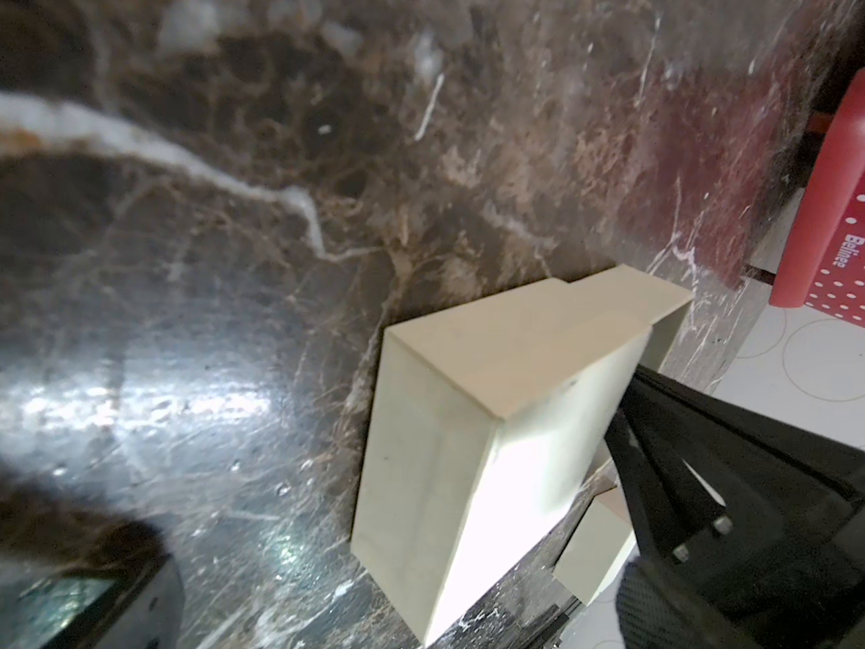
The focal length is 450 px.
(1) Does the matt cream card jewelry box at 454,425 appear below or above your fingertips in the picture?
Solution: above
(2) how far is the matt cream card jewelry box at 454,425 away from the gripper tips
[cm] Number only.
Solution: 3.3
